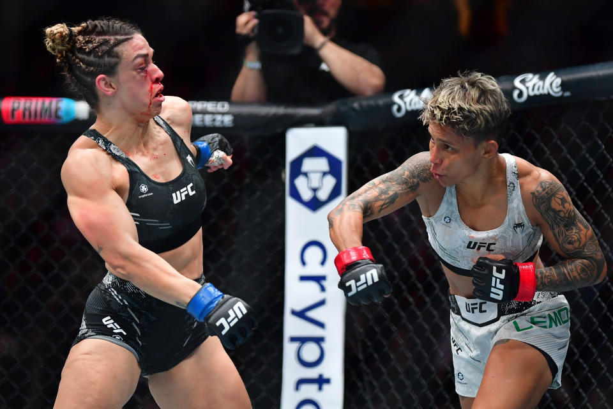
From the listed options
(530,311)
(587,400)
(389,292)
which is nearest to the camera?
(389,292)

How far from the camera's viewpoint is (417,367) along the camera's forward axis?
223 inches

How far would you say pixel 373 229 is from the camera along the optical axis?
5793 millimetres

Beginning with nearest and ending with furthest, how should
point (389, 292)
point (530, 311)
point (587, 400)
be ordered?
point (389, 292) → point (530, 311) → point (587, 400)

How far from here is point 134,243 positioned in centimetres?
354

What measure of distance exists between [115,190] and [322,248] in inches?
72.3

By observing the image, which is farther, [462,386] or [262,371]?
[262,371]

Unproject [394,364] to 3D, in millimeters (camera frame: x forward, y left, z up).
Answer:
(5742, -346, -626)

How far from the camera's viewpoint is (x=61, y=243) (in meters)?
6.09

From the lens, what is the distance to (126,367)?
3783 mm

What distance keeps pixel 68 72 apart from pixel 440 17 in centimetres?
254

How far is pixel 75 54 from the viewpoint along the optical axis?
3729mm

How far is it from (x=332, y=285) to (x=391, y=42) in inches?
46.8

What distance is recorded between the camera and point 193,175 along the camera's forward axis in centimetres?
403

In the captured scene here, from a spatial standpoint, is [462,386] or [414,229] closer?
[462,386]

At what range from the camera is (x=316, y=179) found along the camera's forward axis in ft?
17.9

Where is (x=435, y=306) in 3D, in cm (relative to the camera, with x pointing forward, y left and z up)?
(582, -51, -40)

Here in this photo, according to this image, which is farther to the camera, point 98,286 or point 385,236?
point 385,236

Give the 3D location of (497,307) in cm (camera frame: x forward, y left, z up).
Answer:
(408, -53, -28)

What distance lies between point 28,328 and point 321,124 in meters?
1.58

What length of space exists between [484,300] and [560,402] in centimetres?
165

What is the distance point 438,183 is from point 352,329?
70.0 inches

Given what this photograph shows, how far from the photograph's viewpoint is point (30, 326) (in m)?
6.14
